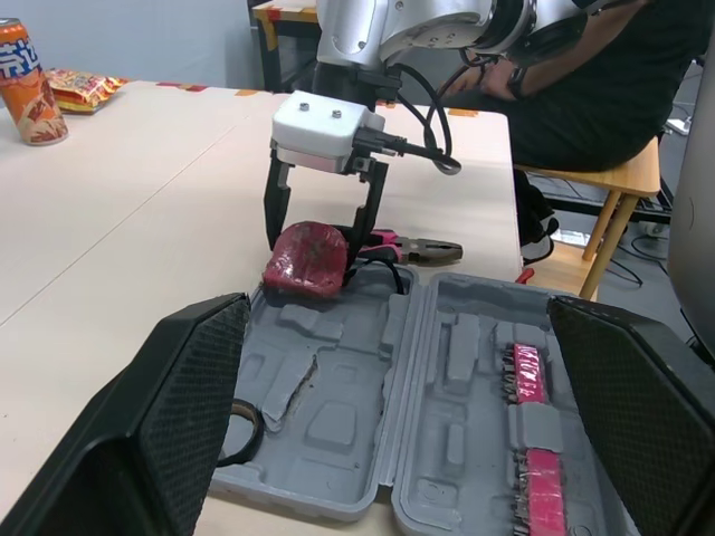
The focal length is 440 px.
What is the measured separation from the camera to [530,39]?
0.333 meters

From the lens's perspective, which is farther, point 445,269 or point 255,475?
point 445,269

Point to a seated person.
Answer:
[602, 67]

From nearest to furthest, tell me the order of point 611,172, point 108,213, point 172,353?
point 172,353, point 108,213, point 611,172

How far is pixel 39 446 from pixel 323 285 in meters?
0.202

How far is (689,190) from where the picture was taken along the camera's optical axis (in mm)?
273

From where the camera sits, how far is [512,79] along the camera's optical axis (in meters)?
0.927

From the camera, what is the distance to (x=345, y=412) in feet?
0.883

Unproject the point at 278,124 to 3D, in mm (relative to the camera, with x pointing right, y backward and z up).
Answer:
(-48, -254, 82)

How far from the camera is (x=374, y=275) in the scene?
369mm

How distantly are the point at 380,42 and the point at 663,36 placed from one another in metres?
0.817

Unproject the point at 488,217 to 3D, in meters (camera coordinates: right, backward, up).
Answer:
(0.130, -0.458, 0.052)

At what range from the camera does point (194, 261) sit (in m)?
0.395

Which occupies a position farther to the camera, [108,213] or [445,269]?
[108,213]

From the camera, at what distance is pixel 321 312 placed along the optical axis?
336 mm

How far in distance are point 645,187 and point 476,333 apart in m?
0.895

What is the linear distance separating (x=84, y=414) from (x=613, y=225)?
1.258m

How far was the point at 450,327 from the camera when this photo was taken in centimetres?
32.3
